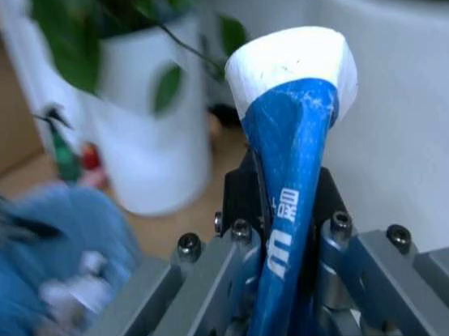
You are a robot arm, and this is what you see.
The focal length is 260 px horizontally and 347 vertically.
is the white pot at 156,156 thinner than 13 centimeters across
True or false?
False
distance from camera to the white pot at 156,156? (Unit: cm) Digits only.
73.1
